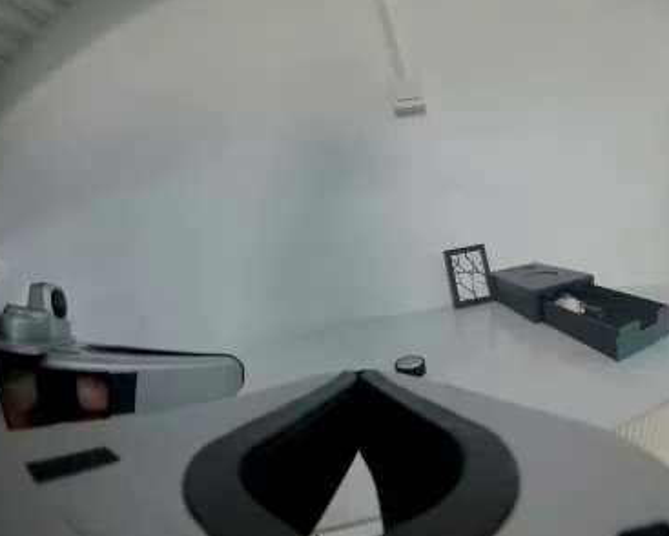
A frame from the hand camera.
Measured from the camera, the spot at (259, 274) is 75.9 centimetres away.
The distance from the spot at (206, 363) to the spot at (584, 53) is 121.9 centimetres.
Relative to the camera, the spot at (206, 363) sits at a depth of 14.6 centimetres.
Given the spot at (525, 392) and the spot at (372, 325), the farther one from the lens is the spot at (372, 325).
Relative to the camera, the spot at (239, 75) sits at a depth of 70.5 centimetres.
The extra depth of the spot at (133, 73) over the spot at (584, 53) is 23.2 centimetres.
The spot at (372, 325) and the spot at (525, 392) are 41.0 centimetres apart.
